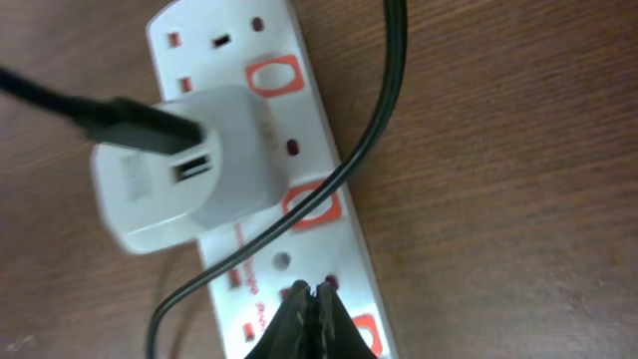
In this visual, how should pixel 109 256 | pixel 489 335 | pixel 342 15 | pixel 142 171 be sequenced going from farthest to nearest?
pixel 109 256 > pixel 342 15 > pixel 489 335 > pixel 142 171

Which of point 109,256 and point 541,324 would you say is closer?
point 541,324

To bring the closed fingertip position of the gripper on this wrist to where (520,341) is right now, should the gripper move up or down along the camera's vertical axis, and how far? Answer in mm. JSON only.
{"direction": "down", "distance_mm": 30}

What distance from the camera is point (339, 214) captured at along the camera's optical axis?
125 millimetres

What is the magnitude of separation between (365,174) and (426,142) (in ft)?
0.097

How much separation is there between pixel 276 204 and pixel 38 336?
0.620 ft

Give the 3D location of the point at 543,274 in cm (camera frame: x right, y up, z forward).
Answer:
(9.0, -3.8, 12.6)

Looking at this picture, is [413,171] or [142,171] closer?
[142,171]

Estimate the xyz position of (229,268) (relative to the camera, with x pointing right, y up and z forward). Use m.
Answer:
(-0.035, -0.037, 0.131)

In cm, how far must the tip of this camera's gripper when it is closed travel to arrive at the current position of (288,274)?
3.1

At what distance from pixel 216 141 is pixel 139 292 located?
12.7cm

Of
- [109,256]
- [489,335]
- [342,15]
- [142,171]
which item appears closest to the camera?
[142,171]

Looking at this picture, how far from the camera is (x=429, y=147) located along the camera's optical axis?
5.50 inches

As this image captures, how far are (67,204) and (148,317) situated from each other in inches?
3.38

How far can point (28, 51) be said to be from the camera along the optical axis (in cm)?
20.7

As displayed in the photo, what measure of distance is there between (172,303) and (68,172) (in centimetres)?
10.7

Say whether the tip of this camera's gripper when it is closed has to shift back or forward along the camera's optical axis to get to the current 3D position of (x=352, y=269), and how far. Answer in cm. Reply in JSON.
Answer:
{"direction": "forward", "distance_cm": 2.7}

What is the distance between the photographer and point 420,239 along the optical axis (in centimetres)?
13.9

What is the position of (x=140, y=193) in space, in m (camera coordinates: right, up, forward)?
(-0.058, -0.005, 0.107)

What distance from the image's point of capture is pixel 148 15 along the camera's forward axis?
182 millimetres

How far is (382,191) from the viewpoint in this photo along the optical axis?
5.66 inches

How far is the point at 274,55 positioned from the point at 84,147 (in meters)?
0.139

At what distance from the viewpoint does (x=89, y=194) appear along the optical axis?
189 millimetres

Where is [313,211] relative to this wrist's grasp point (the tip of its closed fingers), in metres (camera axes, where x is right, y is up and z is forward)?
(-0.001, 0.022, 0.031)

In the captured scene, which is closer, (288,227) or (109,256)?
(288,227)

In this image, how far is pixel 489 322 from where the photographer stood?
131 mm

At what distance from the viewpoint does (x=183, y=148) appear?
3.89 inches
